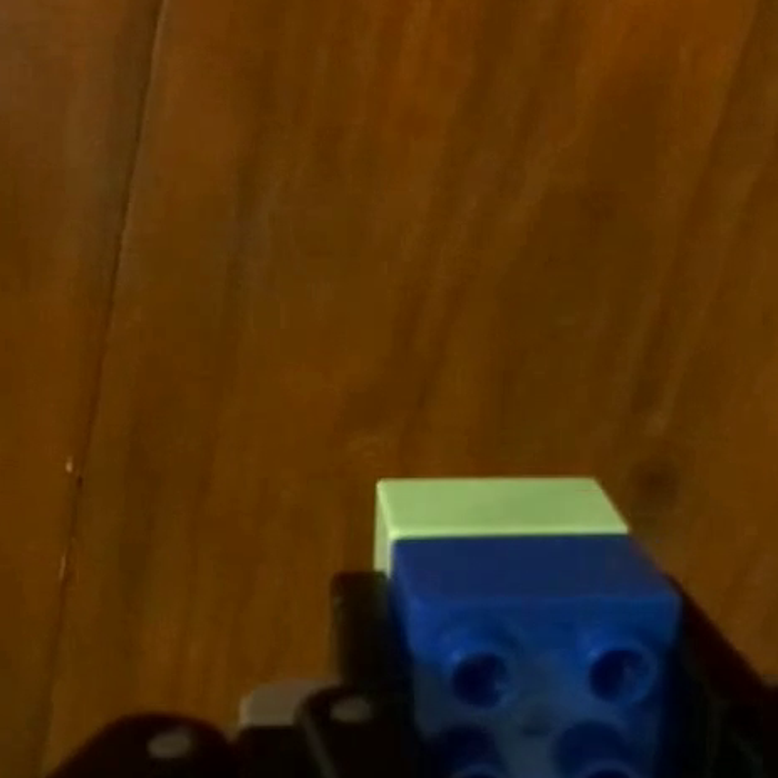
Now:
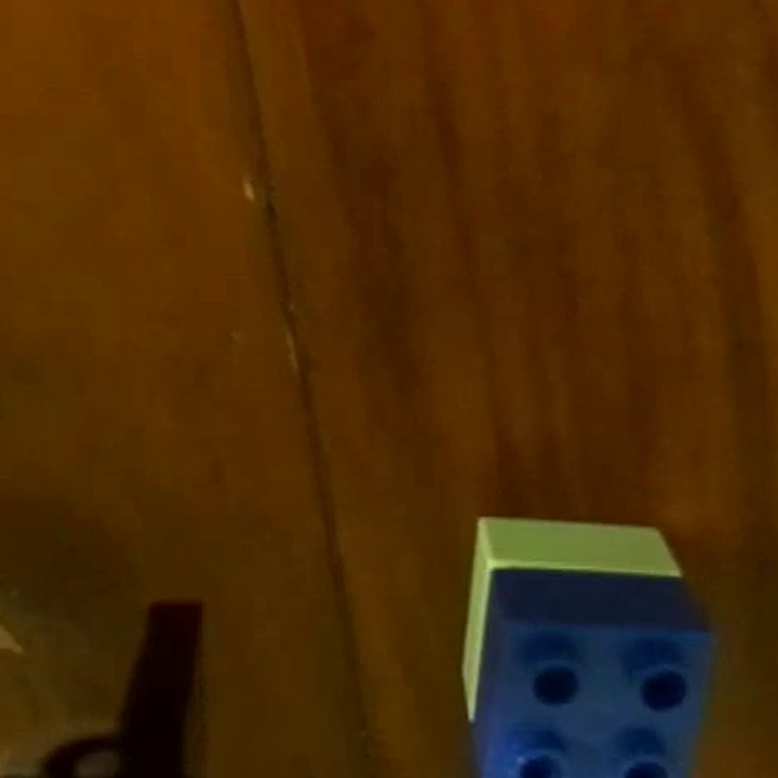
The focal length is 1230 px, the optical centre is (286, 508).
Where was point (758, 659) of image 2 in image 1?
out of view
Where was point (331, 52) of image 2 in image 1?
[148, 407]
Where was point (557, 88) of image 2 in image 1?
[277, 474]
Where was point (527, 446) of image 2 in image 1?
[193, 668]
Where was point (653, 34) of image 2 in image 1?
[341, 465]
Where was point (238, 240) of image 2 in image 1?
[51, 490]
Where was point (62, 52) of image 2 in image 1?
out of view
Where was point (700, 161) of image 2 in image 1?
[347, 542]
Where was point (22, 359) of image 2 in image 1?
out of view
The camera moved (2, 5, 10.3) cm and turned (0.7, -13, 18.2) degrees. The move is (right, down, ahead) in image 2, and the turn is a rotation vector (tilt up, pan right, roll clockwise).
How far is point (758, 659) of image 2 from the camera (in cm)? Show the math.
In image 1: out of view, so can't triangulate
Depth: about 22.9 cm
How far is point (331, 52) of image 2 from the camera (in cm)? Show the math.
In image 1: (148, 407)
Lens distortion: small
Without the rotation = (148, 407) rotated by (-0.7, 13, -18.2) degrees = (401, 426)
Shift in y = 426 - 52 = 374 px
Pixels from centre = 426 - 508 = -82 px
Depth = (focal length * move down - pixels from centre * move ahead) / shift = (1230 * 5 - (-82) * 10.3) / 374 = (6150 - (-844.6)) / 374 = 6994.6 / 374 = 18.7 cm
